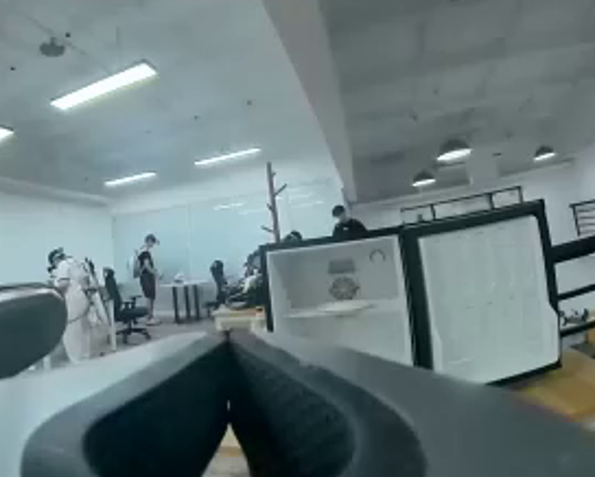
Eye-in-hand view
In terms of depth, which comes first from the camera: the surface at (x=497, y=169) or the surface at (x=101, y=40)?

the surface at (x=101, y=40)

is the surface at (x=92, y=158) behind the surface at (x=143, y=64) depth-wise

yes

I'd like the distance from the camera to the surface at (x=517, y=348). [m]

0.81 metres

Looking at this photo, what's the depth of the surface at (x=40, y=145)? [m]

4.53 metres

